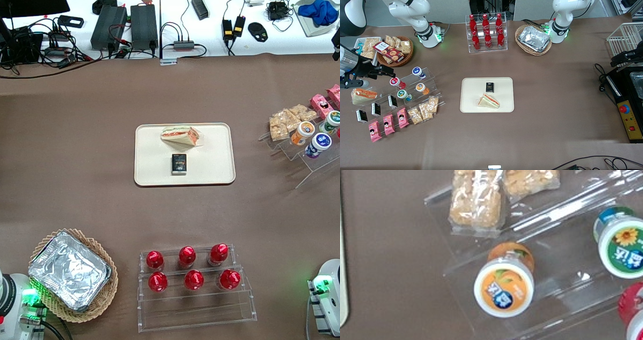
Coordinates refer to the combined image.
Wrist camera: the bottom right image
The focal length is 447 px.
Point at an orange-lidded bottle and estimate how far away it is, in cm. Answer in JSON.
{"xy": [504, 281], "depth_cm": 41.0}
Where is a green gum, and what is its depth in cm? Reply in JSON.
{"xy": [628, 245], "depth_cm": 39.8}
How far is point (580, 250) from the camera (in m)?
0.575
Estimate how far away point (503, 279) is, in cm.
40.9
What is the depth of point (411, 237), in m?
0.583
